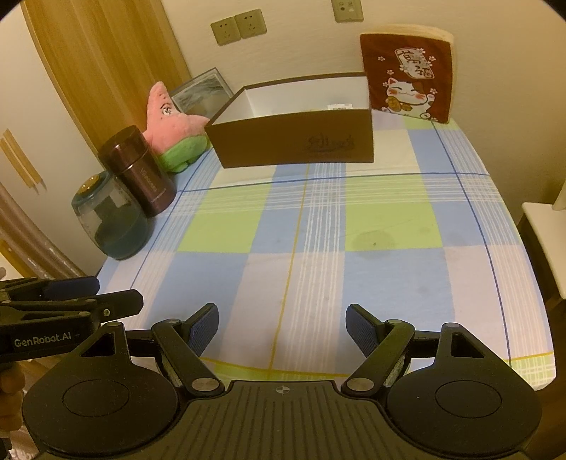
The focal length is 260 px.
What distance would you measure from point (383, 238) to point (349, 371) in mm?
197

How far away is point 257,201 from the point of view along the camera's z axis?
0.490 m

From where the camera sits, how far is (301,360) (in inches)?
11.32

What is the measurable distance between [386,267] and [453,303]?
106mm

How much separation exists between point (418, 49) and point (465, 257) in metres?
0.463

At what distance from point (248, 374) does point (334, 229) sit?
0.244 metres

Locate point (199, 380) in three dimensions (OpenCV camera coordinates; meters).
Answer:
(-0.021, 0.034, 0.058)

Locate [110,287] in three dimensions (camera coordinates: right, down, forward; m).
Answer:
(-0.337, 0.084, 0.438)

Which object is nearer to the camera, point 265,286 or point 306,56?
point 265,286

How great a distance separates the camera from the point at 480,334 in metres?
0.239

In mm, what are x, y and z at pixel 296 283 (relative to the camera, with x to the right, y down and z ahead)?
(20, 53, 357)

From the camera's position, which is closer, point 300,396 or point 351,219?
point 300,396

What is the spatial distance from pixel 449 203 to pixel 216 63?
811 millimetres

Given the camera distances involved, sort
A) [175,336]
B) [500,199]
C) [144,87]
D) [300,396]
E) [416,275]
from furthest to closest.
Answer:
[144,87] → [500,199] → [416,275] → [175,336] → [300,396]

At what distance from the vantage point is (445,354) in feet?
0.208

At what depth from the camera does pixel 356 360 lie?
0.271m

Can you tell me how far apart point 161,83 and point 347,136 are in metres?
0.502

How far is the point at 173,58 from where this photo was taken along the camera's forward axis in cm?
64.8

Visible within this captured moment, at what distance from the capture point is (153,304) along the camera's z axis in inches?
15.29

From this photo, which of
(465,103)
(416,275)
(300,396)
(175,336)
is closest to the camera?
(300,396)

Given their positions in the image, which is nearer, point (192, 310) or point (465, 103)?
point (192, 310)

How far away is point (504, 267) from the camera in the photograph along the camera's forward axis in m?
0.277

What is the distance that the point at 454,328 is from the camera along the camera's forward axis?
7.7 cm
